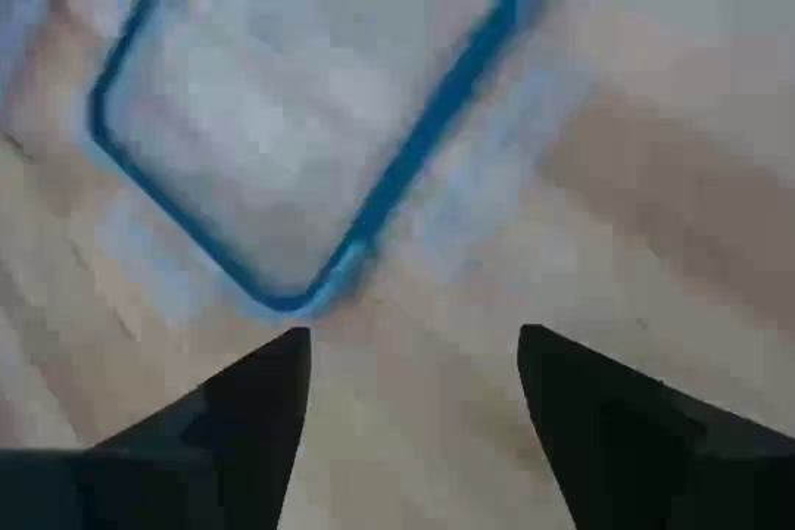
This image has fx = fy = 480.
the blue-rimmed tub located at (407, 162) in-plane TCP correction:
left 0.1 cm; up 3.2 cm
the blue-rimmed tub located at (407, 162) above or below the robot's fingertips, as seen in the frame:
above
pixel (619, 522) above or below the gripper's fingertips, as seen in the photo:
below
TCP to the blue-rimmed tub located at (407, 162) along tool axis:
6.8 cm
